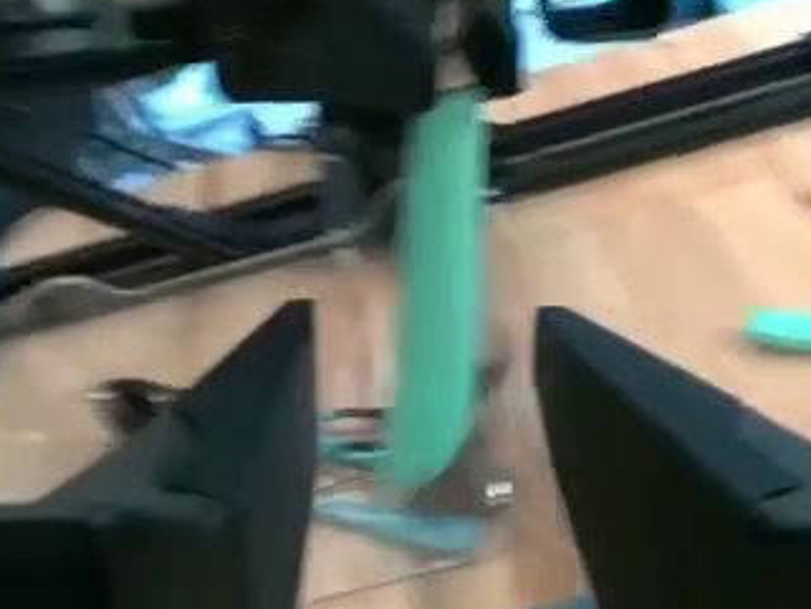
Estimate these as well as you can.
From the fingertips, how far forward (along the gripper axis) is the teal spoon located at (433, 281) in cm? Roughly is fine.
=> 4 cm
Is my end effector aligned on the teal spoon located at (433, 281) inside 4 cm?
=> yes
